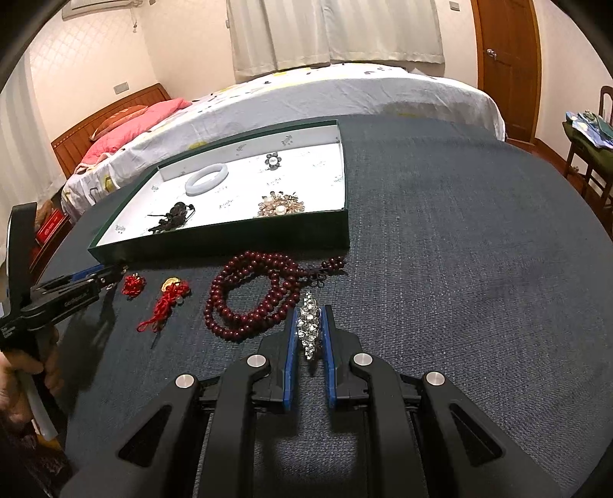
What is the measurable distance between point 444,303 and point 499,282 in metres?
0.05

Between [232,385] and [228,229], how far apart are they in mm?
120

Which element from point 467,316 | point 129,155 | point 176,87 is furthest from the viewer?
point 176,87

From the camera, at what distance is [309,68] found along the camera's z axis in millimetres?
1355

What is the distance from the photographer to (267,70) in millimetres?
1429

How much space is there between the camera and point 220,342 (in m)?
0.14

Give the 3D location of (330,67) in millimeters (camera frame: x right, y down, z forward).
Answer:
(144, -1344, 1260)

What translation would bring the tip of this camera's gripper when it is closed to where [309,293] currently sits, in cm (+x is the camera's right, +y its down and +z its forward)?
(-0.1, -1.3, 2.1)

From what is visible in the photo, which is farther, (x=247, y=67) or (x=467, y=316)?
(x=247, y=67)

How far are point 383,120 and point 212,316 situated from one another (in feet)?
1.47

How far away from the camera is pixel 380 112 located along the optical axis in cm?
45.4

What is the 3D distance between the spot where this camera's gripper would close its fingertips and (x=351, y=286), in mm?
37

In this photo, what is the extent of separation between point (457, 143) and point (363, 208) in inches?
8.62

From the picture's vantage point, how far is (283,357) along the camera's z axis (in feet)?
0.27

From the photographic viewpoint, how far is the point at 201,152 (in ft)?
1.07

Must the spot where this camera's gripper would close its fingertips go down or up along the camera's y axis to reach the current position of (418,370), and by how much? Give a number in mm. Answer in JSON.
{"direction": "down", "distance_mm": 24}

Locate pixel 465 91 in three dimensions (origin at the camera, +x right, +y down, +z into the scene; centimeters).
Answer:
(37.4, -39.9, 36.4)

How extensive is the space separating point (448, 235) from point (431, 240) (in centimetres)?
1.6

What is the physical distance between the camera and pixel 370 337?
124mm

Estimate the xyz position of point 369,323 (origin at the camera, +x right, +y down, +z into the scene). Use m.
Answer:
(0.035, 0.038, 0.130)

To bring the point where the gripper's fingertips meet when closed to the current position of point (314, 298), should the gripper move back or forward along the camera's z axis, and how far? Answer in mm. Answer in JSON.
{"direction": "forward", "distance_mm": 19}

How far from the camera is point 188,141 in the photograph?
572 millimetres

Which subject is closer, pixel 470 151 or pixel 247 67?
pixel 470 151

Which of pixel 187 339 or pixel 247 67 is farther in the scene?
pixel 247 67

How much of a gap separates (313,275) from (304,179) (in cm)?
13.4

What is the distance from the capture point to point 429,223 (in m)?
0.17

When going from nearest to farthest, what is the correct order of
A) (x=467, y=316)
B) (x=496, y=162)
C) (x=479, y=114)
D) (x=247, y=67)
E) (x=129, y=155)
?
(x=467, y=316) → (x=496, y=162) → (x=479, y=114) → (x=129, y=155) → (x=247, y=67)
